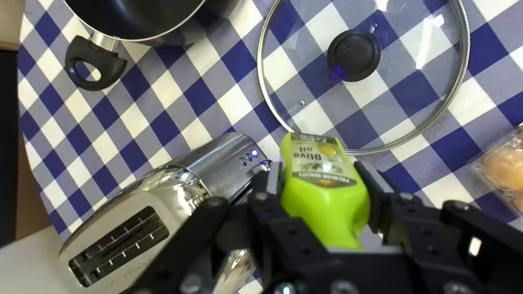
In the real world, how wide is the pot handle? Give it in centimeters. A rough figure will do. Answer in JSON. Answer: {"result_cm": 6}
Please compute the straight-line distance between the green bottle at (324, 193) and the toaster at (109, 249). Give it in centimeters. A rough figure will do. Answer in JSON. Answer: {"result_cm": 30}
